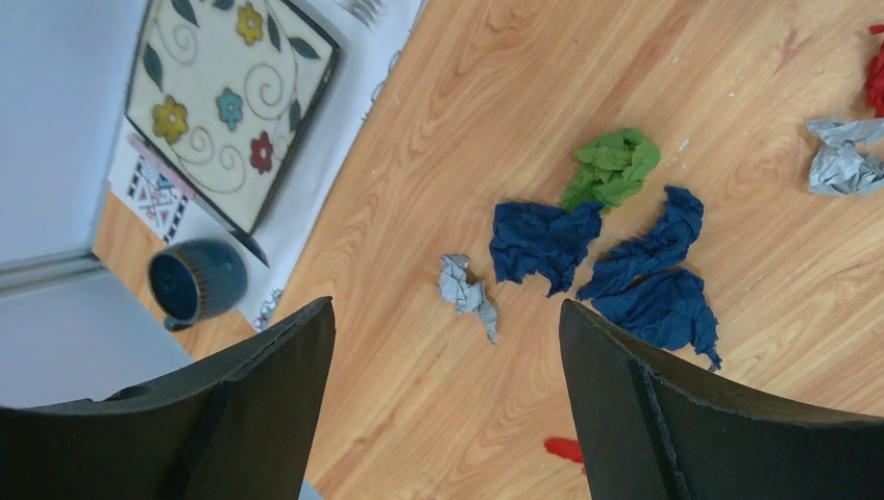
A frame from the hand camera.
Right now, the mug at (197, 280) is 372mm from the gripper tips.
